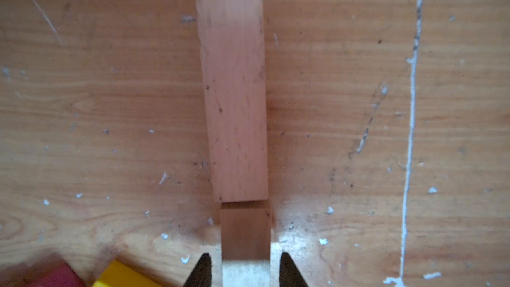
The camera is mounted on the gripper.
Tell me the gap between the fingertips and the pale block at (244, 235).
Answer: It's 2.2 centimeters.
